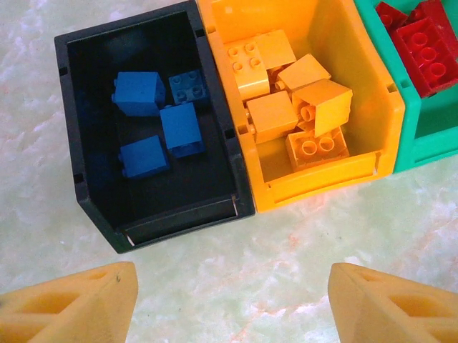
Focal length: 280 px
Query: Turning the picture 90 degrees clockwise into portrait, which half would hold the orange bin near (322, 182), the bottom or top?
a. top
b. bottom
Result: b. bottom
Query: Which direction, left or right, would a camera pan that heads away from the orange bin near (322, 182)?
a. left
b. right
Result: a. left
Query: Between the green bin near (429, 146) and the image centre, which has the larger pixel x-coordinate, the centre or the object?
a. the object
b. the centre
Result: a. the object
